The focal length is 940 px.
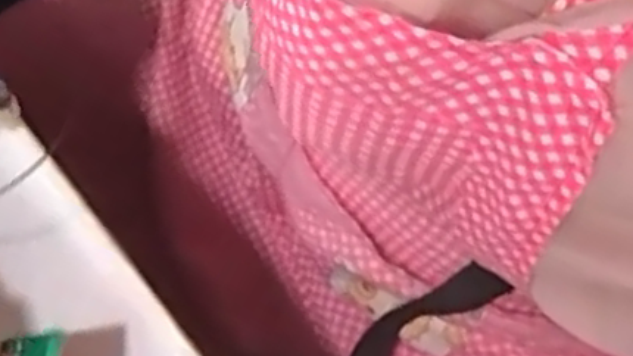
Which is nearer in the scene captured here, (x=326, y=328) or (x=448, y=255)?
(x=448, y=255)

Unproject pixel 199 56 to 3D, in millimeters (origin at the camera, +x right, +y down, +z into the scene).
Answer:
(-69, -71, 546)

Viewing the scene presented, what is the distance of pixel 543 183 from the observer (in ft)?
0.872

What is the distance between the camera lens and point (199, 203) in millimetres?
556

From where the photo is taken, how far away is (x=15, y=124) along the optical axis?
356 mm

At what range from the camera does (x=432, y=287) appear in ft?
1.398

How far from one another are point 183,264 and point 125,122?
0.089m

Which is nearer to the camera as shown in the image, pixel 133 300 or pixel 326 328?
pixel 133 300

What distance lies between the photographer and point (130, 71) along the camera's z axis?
0.541m

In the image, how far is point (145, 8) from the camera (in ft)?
1.772

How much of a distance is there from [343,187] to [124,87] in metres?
0.180

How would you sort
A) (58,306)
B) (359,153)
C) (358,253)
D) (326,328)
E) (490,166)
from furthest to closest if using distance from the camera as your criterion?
(326,328), (358,253), (359,153), (58,306), (490,166)

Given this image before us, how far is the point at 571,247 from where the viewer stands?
30.0 centimetres

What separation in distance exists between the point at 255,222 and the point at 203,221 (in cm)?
3.2

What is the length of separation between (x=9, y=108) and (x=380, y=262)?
0.183m

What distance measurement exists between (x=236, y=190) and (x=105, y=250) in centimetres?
21.9

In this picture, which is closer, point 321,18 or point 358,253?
point 321,18

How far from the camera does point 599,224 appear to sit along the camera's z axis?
0.288m

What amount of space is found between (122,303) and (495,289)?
15.7 cm

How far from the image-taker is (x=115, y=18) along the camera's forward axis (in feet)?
1.755

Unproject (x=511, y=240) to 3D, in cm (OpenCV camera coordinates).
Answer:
(6.1, 1.9, 30.3)

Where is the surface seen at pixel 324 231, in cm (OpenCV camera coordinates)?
(0.3, 2.5, 45.6)

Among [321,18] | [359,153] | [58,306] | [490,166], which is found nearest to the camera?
[321,18]
